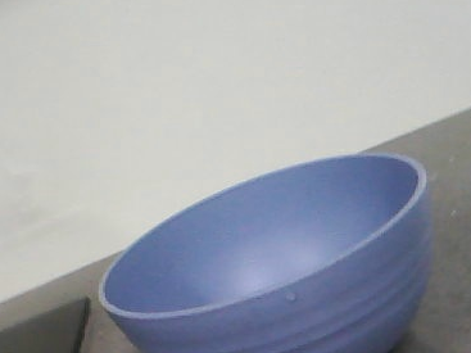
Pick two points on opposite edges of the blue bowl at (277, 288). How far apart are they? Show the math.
Actual size ~ 12.2 cm
Edges: (129, 339), (430, 239)
Apparent size = sqrt((430 - 129)**2 + (339 - 239)**2) = 317 px
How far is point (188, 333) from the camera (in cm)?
22.6
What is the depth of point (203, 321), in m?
0.22
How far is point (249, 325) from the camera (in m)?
0.22
